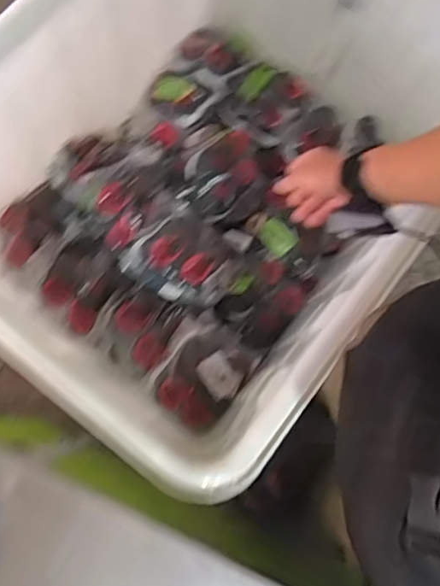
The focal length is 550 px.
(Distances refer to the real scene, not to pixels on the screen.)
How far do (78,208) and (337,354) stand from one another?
65.8 centimetres

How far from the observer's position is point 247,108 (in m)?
1.286

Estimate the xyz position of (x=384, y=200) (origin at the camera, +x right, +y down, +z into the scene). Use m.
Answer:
(0.176, -0.100, 0.596)

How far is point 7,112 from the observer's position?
3.294 ft

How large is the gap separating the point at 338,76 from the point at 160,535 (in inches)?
41.13

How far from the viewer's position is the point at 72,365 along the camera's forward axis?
79.5 cm

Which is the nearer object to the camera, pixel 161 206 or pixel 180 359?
pixel 180 359

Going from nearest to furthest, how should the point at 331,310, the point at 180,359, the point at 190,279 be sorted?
the point at 331,310, the point at 180,359, the point at 190,279

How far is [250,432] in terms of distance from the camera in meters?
0.750

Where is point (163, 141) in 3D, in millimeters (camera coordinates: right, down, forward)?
(-127, -341, 1211)

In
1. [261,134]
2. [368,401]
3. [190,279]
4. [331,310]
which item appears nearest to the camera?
[368,401]

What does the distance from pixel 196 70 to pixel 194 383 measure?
0.709 m

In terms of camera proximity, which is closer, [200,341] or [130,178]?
[200,341]

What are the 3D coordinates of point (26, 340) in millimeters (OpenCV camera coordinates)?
(-269, 65, 750)

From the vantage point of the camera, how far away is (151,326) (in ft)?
3.586

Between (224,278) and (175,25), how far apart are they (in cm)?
59.4

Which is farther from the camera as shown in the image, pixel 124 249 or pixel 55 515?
pixel 124 249

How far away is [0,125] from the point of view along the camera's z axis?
1009 millimetres

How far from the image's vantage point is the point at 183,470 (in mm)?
737

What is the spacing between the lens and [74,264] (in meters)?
1.105

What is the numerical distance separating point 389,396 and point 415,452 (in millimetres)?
63

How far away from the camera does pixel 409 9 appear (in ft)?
3.363

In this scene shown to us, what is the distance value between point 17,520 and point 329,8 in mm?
1052
